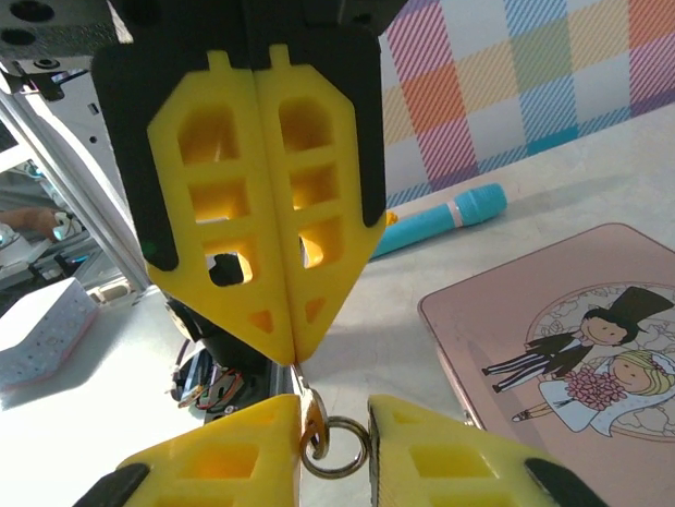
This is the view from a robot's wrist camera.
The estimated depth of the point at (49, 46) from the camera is 9.2 cm.
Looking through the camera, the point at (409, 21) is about 62.9 cm away.
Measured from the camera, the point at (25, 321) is 69.5 cm away.
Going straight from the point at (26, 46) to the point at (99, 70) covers 4.1 cm.
